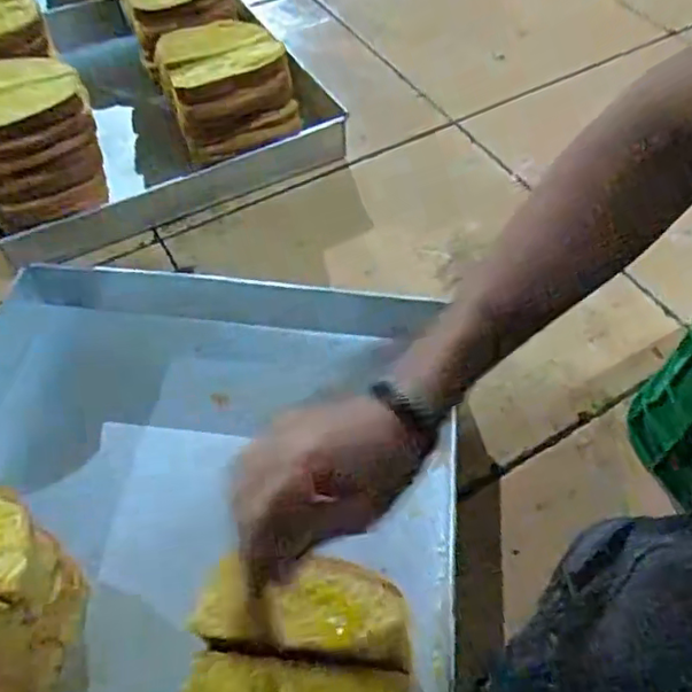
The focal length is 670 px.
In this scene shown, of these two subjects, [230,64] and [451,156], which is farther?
[451,156]

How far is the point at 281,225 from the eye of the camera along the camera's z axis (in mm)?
740

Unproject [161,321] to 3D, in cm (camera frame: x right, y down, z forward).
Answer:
(-18.5, -2.5, 66.7)

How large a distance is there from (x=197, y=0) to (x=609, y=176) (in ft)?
2.066

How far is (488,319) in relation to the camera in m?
0.407

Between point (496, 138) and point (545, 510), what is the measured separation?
1.569ft

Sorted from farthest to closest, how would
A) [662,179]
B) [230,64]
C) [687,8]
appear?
[687,8], [230,64], [662,179]

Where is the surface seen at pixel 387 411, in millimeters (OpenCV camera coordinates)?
(24, 38, 401)

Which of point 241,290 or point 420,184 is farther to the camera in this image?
point 420,184

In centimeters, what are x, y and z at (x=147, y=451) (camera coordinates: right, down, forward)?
(-17.1, 9.0, 58.4)

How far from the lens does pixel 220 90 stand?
716 mm

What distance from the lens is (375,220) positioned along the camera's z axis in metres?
0.747

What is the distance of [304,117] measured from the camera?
79.8 cm

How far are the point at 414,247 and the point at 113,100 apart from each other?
18.25 inches

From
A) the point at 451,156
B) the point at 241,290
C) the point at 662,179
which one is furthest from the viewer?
the point at 451,156

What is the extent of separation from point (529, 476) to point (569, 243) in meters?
0.246

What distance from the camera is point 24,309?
2.172 ft

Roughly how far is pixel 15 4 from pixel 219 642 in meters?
0.725

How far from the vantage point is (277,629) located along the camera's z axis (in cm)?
43.6

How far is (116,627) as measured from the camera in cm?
53.7

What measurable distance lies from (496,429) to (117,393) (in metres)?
0.383

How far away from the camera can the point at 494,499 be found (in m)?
0.568
